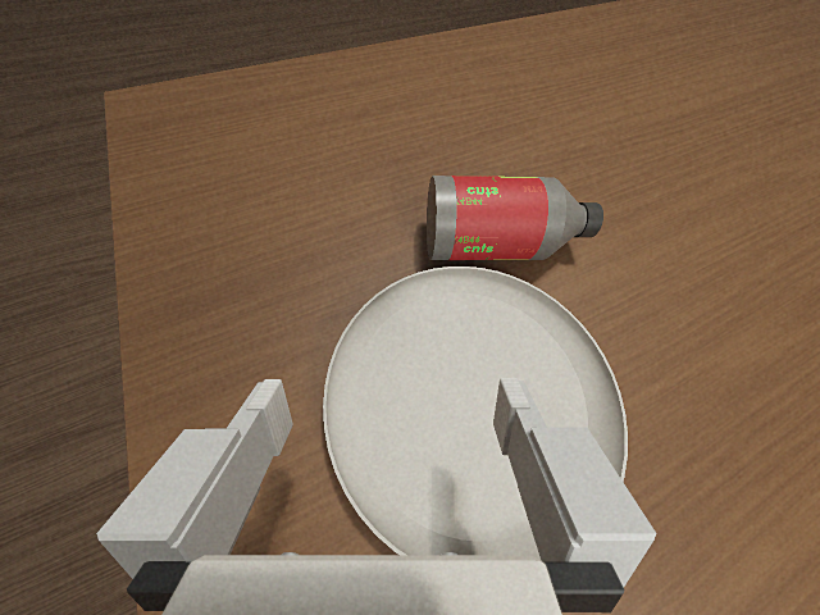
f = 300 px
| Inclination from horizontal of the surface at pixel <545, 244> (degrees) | 76 |
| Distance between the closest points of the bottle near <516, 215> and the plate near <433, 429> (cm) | 0.8 |
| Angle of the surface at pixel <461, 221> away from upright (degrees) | 45 |
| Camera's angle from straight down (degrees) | 27 |
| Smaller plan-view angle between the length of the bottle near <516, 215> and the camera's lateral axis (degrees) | 2 |
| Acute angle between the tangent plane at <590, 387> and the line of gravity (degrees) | 54 |
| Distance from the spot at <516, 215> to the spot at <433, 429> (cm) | 16.7 |
